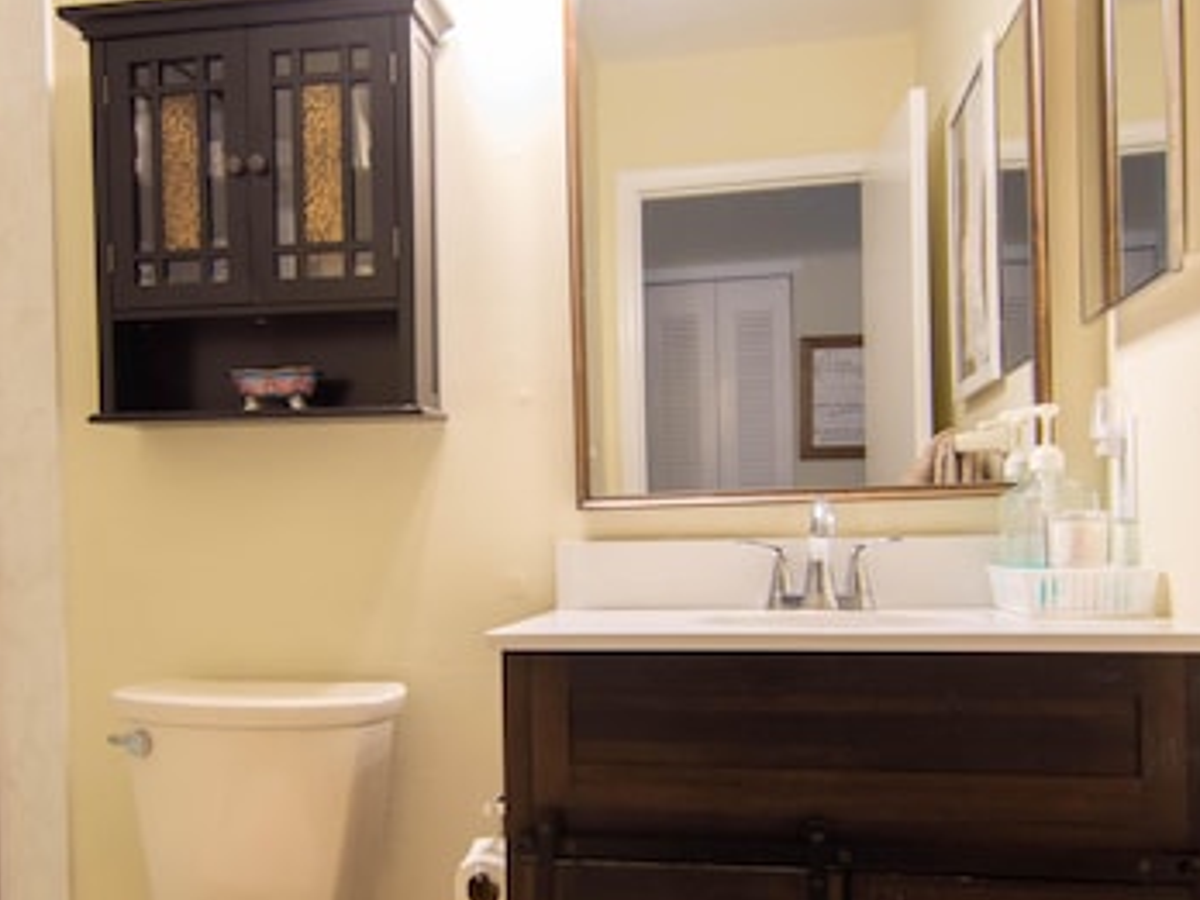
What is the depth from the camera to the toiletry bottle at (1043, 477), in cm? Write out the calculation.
Edges: (1053, 404), (1053, 570)
True size parallel to the image plane: about 22.1 cm
Size in the image = 570 - 404 = 166 px
Focal length: about 1230 px
Distance = focal length * true size / size in the image = 1230 * 22.1 / 166 = 163.8 cm
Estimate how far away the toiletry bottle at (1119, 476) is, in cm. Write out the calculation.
Edges: (1113, 388), (1119, 567)
True size parallel to the image plane: about 23.3 cm
Size in the image = sqrt((1119 - 1113)^2 + (567 - 388)^2) = 179 px
Distance = focal length * true size / size in the image = 1230 * 23.3 / 179 = 160.1 cm
